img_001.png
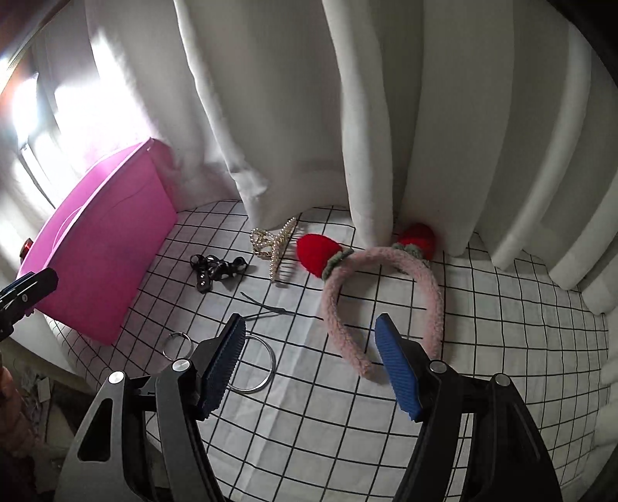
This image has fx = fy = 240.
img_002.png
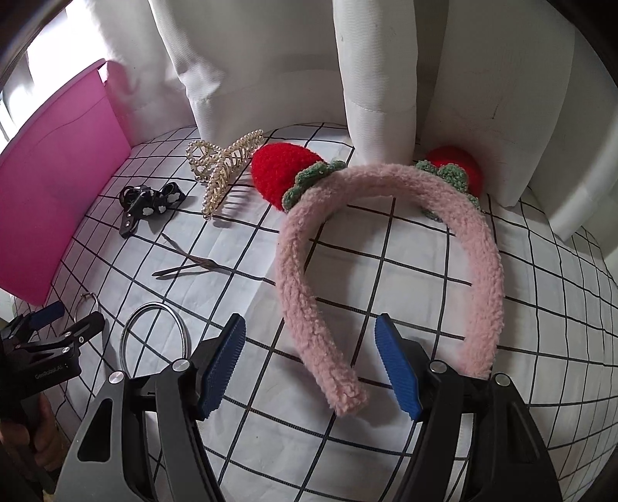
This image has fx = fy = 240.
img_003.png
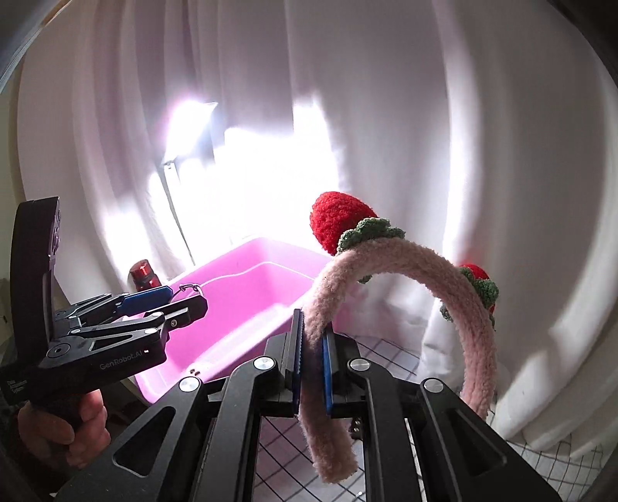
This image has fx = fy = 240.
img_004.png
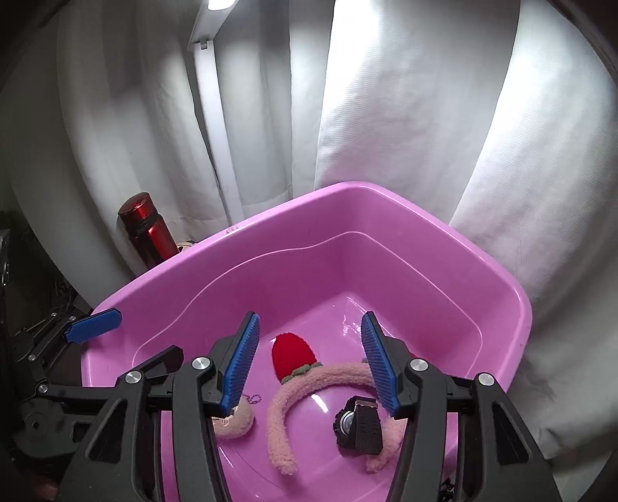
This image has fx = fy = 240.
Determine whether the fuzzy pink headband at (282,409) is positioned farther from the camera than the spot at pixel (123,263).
no

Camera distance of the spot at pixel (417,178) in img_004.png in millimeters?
249

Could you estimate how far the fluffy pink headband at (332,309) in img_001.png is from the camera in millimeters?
263

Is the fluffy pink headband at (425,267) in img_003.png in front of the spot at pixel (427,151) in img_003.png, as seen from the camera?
yes

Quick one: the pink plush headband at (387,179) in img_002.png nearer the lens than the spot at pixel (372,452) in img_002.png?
no

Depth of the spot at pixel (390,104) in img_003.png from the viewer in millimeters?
240

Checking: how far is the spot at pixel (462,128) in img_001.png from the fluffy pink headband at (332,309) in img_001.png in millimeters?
247

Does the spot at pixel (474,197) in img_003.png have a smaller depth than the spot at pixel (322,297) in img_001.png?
yes

